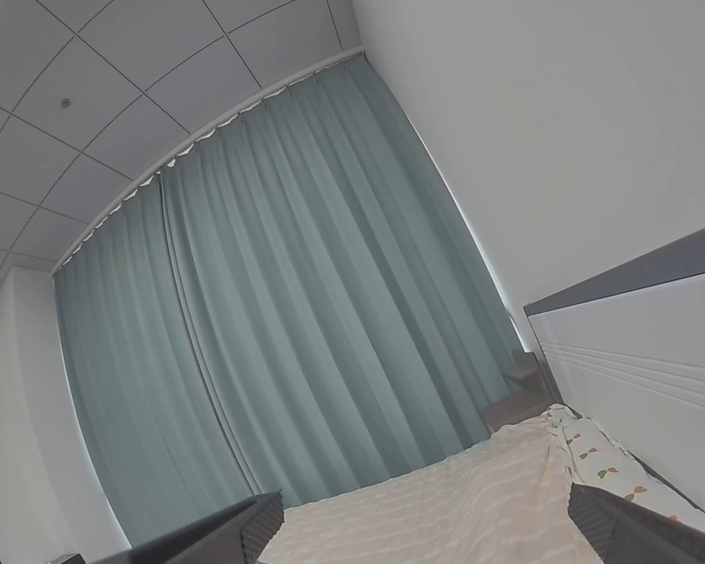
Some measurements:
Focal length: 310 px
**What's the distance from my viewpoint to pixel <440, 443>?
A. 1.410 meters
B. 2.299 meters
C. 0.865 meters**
A

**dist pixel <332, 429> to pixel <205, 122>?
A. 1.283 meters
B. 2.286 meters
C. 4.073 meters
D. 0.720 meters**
B

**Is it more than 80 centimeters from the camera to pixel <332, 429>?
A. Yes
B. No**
A

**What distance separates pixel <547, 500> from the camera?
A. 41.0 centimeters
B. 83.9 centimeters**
A

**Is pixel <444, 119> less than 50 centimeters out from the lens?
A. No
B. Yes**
A

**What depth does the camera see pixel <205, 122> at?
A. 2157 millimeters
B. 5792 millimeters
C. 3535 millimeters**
A

